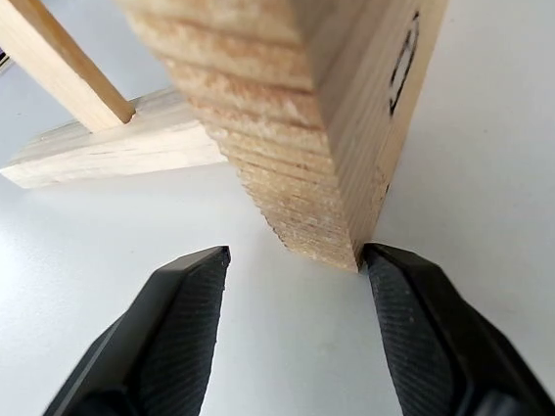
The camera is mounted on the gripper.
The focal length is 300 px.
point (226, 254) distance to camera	89 mm
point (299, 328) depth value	94 mm
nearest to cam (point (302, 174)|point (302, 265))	point (302, 174)
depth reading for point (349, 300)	94 mm
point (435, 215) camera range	99 mm
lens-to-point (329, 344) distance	89 mm
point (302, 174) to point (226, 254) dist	39 mm
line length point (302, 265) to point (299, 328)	22 mm
